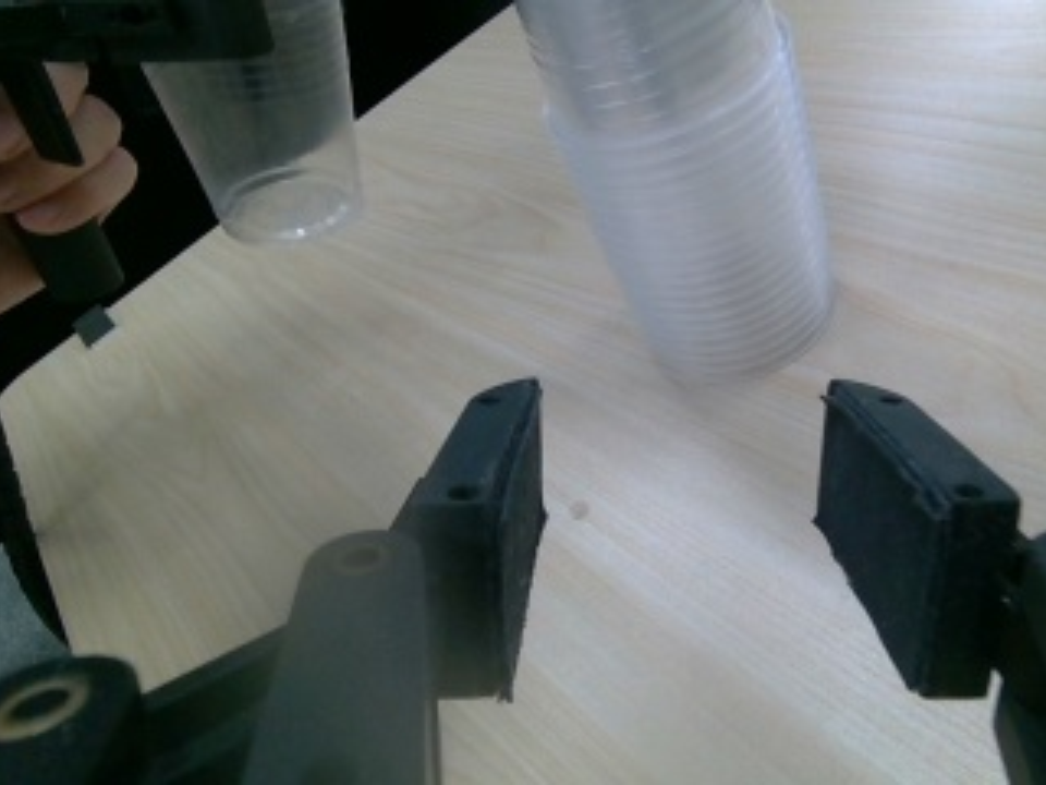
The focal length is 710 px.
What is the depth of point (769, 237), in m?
0.203
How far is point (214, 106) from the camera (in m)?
0.195
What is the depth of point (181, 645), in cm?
24.4
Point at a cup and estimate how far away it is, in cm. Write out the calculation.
Location: (256, 109)
Opposite edges: (192, 168), (347, 90)
Apparent span = sqrt((347 - 192)^2 + (168 - 90)^2) = 174 px
True span: about 5.2 cm
Distance from the camera = focal length * true span / apparent span = 710 * 5.2 / 174 = 21.2 cm
